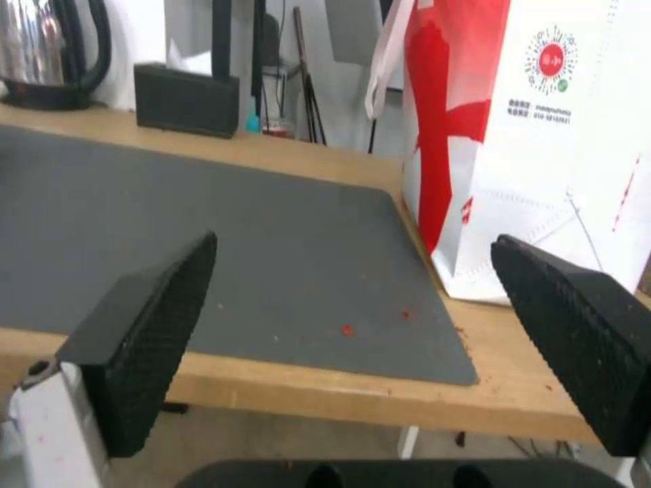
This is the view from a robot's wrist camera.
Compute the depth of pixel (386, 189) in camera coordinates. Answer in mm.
635 mm.
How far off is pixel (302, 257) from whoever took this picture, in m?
0.37 m.
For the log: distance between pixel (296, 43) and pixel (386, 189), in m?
2.54 m.
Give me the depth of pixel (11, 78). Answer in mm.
640 mm.
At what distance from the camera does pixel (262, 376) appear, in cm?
23 cm.
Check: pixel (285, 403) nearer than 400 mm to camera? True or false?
True.
